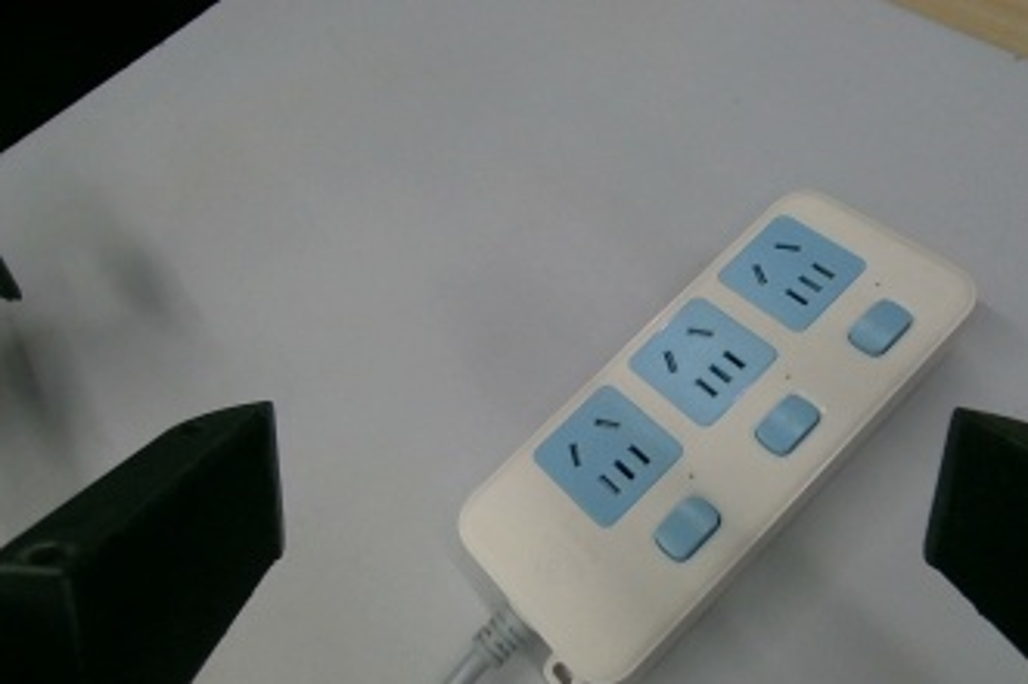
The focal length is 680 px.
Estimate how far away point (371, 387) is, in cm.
27.3
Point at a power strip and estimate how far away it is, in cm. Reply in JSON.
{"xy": [619, 520], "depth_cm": 19.5}
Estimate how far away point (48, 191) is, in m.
0.39
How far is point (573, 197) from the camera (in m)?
0.29
